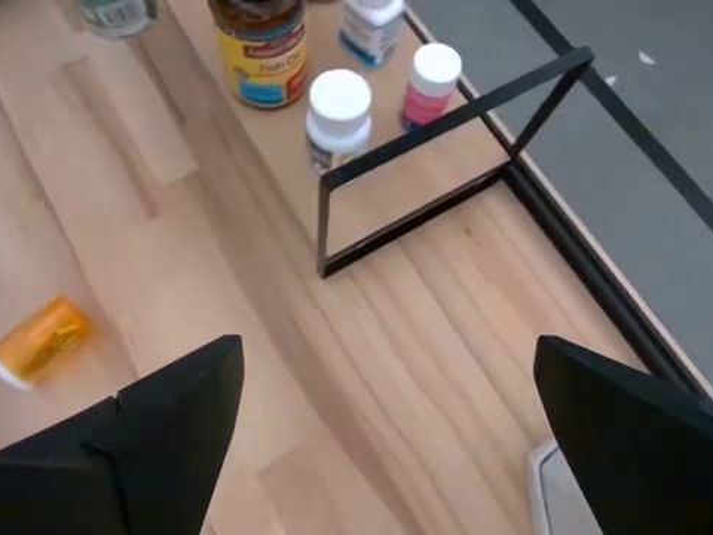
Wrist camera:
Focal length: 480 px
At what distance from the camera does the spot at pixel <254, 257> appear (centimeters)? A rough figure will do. Approximately 44 centimeters.
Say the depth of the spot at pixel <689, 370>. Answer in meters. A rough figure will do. I'd say 0.43 meters.
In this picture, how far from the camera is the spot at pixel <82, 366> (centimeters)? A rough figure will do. Roughly 40 centimeters.
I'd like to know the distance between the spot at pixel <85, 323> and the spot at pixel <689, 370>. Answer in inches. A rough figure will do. Around 21 inches.
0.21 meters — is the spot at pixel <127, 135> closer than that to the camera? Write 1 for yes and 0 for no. 0
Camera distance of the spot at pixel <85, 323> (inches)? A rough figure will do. The camera is 16 inches from the spot at pixel <85, 323>.
